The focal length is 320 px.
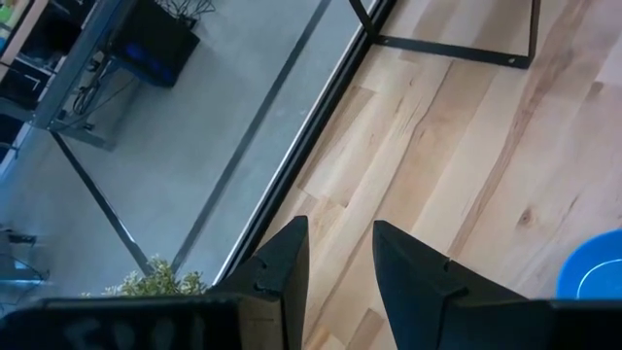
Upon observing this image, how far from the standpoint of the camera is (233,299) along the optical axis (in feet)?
0.121

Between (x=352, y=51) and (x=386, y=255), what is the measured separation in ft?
1.412

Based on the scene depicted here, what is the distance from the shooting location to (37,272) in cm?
257.8

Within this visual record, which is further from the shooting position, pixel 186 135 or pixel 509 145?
pixel 186 135

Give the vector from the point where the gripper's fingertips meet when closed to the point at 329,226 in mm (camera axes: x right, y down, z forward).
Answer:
(11, 44, 303)

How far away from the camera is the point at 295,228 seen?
9.5 centimetres

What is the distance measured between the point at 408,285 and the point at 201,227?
1829 millimetres

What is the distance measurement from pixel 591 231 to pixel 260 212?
373mm

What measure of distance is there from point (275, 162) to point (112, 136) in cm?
184.5

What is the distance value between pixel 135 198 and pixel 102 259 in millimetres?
478

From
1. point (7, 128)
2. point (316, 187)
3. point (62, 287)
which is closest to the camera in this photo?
point (316, 187)

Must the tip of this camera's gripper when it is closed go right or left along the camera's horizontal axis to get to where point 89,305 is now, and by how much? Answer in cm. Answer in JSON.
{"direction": "left", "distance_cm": 3.5}

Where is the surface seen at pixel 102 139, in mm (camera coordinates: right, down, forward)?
(-1749, -318, 2583)

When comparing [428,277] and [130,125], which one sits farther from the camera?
[130,125]

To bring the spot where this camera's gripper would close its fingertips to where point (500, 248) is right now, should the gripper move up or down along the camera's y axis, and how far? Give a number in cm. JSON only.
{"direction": "down", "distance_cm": 5.0}

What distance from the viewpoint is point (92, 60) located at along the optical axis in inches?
102.99

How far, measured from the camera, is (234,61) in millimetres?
2107

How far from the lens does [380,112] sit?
16.78 inches

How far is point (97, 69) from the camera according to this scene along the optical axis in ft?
8.636

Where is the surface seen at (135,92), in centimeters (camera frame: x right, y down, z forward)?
(-152.5, -72.8, 267.3)

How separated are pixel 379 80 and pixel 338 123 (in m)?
0.083

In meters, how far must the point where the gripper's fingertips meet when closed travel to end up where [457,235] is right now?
0.267

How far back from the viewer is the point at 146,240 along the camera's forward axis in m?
1.992

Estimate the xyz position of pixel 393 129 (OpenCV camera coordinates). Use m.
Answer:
(0.103, -0.062, 0.408)

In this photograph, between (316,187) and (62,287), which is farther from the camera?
(62,287)

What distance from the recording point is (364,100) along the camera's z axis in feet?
1.459

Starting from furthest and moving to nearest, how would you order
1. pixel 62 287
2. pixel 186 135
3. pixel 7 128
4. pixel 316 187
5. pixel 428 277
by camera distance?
pixel 7 128
pixel 62 287
pixel 186 135
pixel 316 187
pixel 428 277
